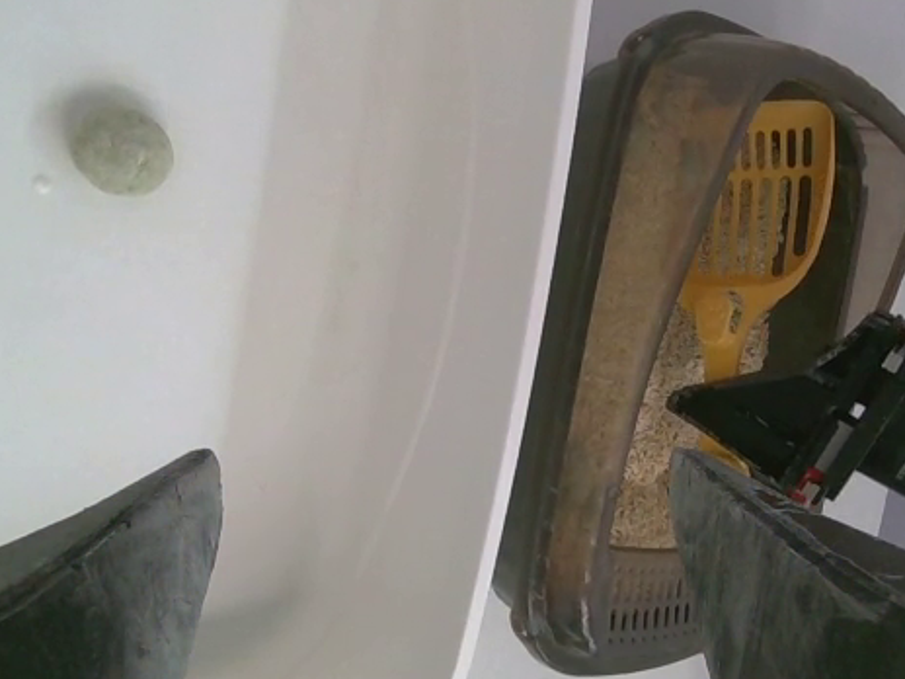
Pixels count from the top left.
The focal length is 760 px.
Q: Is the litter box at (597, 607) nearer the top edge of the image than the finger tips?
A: no
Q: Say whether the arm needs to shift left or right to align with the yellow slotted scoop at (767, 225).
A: right
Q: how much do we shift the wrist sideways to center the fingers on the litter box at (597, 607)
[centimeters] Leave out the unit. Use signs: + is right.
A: 7.4
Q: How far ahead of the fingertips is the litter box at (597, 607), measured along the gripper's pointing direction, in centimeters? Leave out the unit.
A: 7.1
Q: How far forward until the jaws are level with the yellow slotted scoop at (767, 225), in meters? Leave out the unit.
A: 0.251
